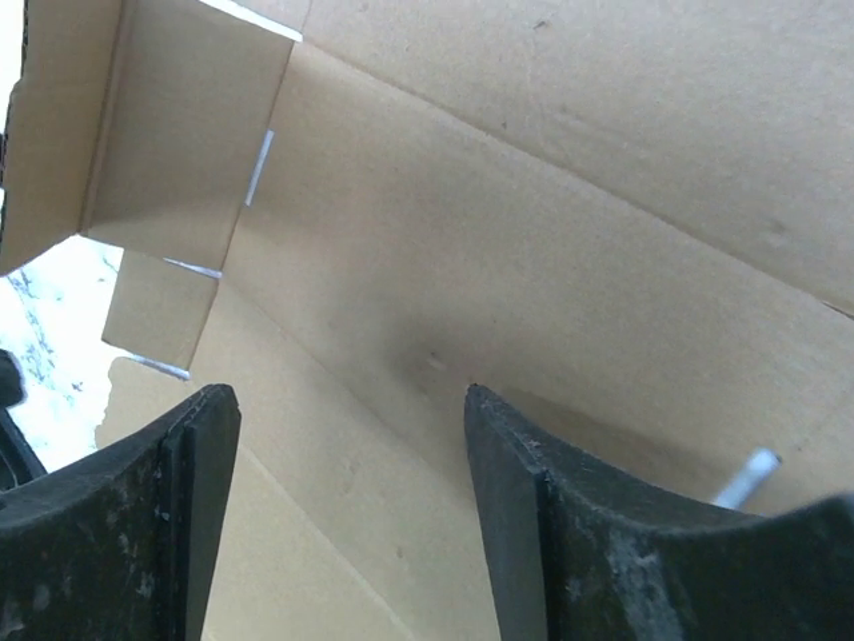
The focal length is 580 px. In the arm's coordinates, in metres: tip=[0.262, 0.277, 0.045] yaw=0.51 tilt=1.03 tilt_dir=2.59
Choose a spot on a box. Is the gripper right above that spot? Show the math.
Box: pixel (583, 214)
Spot straight below the gripper: (421, 383)
Error right in the image: about 0.050 m
Error up in the image: about 0.046 m
Image right, in the arm's axes = (cos(yaw), sin(yaw)) = (cos(0.51), sin(0.51)) = (0.873, 0.488)
Image up, in the arm's axes = (-sin(yaw), cos(yaw)) = (-0.488, 0.873)
Move = error right * image right + error up * image up = 0.050 * (0.873, 0.488) + 0.046 * (-0.488, 0.873) = (0.021, 0.065) m
Target = tip + move = (0.262, 0.277) + (0.021, 0.065) = (0.283, 0.342) m
Length of the move = sqrt(0.021^2 + 0.065^2) = 0.068 m
Lined up (within 0.02 m)? 0.068 >= 0.02, so no
